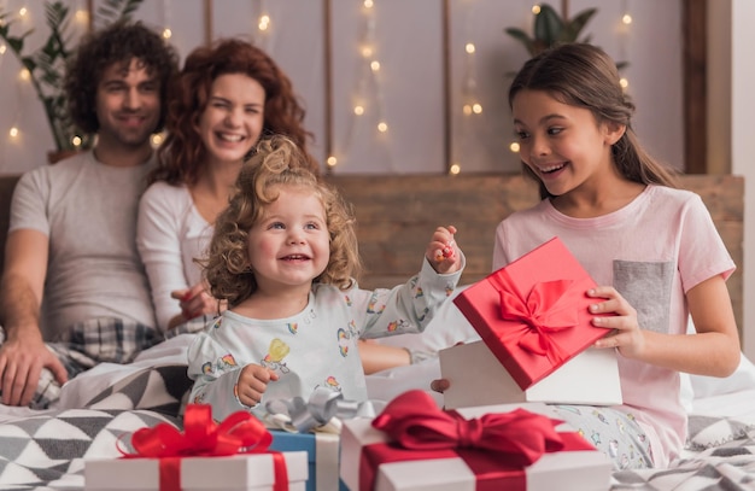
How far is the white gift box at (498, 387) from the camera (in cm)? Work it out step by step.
Endpoints: (441, 374), (618, 372)
Actual size ≈ 25.6 cm
Apparent size = √((618 − 441)² + (374 − 372)²) = 177 px
Focal length ≈ 950 px
Depth = focal length × actual size / apparent size = 950 × 25.6 / 177 = 137.4 cm
